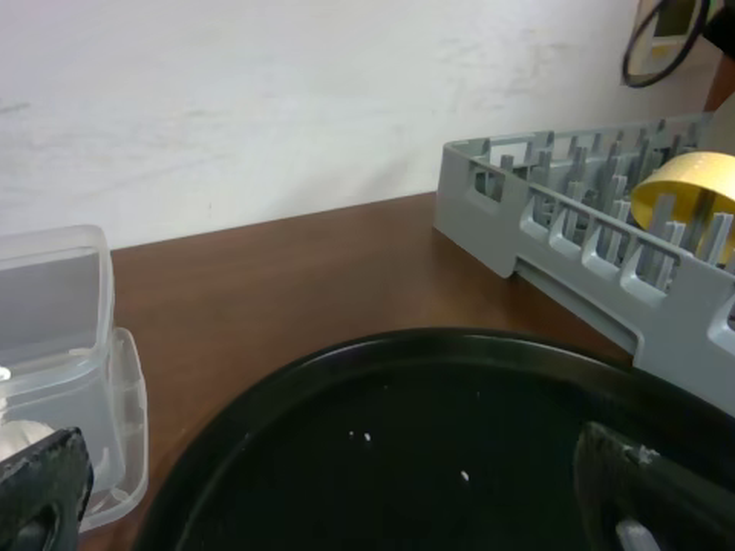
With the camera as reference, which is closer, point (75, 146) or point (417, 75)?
point (75, 146)

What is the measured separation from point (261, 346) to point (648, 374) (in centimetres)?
29.2

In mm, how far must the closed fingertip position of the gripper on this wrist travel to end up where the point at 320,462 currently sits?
227

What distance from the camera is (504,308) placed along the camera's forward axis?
47.5 centimetres

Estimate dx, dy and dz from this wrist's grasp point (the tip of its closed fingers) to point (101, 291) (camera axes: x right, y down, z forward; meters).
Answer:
(-0.152, -0.024, 0.192)

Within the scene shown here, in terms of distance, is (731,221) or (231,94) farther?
(231,94)

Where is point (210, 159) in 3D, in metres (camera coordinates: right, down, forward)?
(-0.189, -0.139, 0.587)

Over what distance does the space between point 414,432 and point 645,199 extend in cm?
33.0

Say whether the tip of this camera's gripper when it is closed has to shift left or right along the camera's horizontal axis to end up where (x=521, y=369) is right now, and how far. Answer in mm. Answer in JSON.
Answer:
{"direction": "right", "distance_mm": 125}

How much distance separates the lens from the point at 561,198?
0.44m

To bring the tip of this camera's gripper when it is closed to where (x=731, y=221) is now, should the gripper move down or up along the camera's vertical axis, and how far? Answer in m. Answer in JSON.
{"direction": "up", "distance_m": 0.078}

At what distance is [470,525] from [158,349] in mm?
279

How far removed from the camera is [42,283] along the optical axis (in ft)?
1.18

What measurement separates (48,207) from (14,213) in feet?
0.11

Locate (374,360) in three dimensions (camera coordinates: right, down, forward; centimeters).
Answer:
(0.5, 6.5, 38.4)

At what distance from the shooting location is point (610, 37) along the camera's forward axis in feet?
2.59

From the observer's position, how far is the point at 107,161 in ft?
1.76

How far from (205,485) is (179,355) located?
0.15m

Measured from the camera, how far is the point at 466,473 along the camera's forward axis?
30.3 centimetres

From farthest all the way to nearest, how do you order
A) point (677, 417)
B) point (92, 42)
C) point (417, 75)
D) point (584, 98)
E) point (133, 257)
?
1. point (584, 98)
2. point (417, 75)
3. point (133, 257)
4. point (92, 42)
5. point (677, 417)

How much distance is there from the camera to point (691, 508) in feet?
0.22

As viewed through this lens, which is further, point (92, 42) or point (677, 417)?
point (92, 42)

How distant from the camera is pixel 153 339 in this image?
42.3cm

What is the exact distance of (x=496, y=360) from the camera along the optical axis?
1.299 feet

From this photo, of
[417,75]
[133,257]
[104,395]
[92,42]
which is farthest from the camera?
[417,75]

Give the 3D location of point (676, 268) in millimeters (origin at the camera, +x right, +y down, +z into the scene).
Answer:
(219, -5, 366)

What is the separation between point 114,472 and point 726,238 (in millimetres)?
506
